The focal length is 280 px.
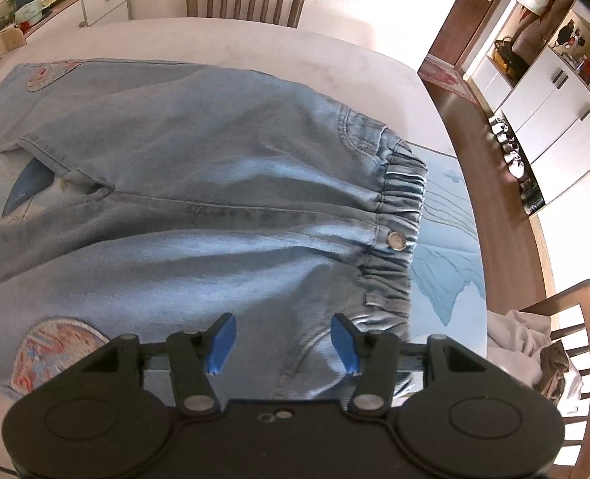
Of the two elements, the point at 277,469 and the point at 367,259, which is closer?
the point at 277,469

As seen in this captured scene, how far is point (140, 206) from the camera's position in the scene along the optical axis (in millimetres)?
182

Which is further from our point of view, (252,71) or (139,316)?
(252,71)

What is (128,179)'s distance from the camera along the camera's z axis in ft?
0.620

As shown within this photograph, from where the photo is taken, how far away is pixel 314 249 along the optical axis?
195 mm

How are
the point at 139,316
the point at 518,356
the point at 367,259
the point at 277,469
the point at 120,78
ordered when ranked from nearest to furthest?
the point at 277,469, the point at 139,316, the point at 367,259, the point at 120,78, the point at 518,356

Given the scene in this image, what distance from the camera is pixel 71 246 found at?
157mm

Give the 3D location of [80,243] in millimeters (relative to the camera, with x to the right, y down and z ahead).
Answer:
(-150, 1, 160)

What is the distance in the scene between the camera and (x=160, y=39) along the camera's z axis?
0.311 m

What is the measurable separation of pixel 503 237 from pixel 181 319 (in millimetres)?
1587

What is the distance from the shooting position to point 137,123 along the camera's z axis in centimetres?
23.3

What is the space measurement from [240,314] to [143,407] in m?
0.120

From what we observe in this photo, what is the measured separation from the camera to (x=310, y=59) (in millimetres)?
335

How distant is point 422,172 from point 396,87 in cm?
19.0

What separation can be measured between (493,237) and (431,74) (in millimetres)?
1441

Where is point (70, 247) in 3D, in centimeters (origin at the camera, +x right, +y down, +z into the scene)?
(-15.8, 0.3, 15.6)

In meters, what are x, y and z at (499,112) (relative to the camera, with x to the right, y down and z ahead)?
(1.589, -1.004, 1.638)

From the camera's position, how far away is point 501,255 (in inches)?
45.97

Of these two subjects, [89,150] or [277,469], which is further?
[89,150]

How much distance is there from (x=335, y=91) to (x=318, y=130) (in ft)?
0.293

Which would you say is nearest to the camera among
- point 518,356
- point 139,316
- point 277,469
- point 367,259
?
point 277,469

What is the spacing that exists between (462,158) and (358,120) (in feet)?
4.848

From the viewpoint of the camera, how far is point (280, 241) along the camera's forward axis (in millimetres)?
189
